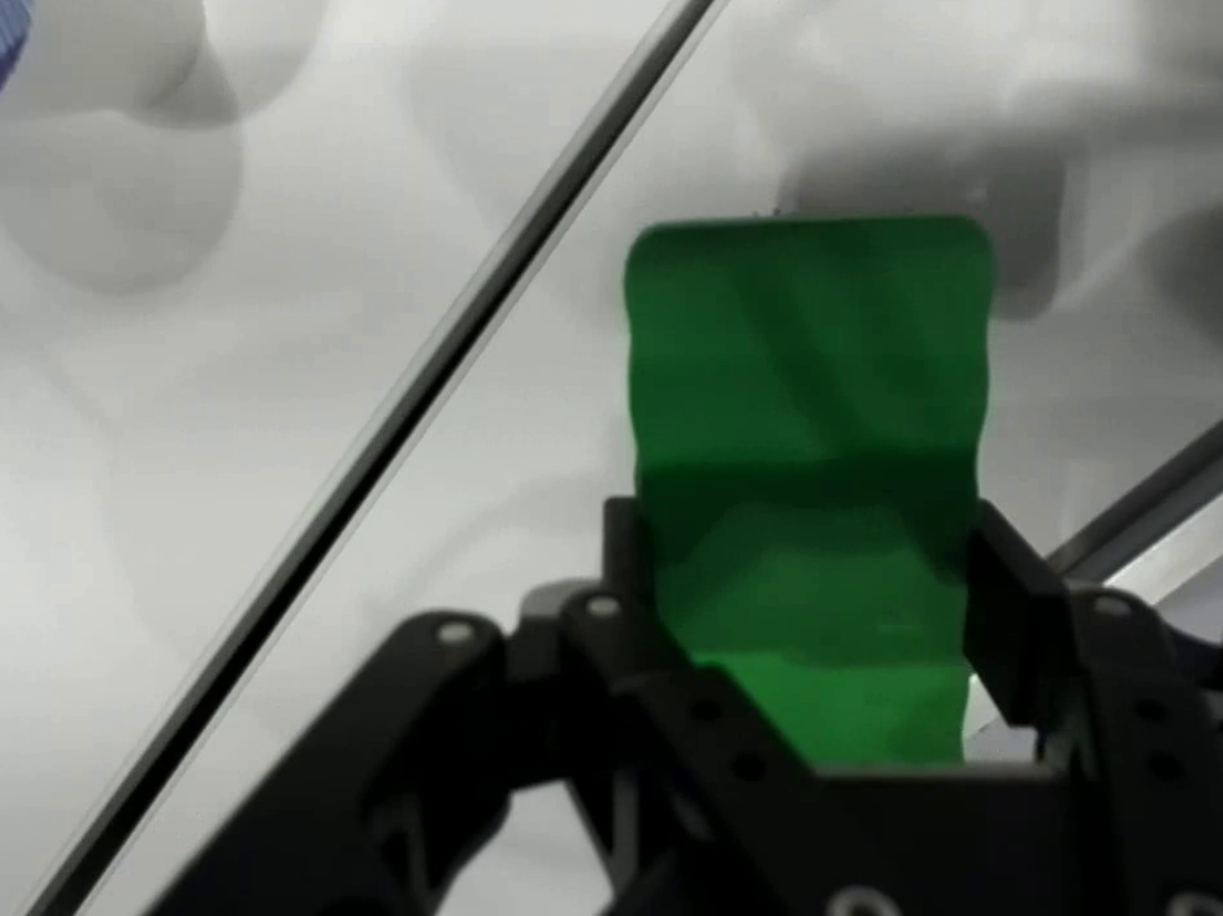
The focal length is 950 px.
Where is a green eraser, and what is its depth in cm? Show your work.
Position in the image: (807, 370)
Opposite edges: (639, 496), (978, 491)
Apparent size = √((978 - 639)² + (496 - 491)²) = 339 px
Physical size ≈ 5.6 cm
Distance = focal length · physical size / apparent size = 950 · 5.6 / 339 = 15.7 cm
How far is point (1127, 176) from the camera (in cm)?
20.8
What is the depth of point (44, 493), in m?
0.31
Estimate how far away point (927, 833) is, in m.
0.09
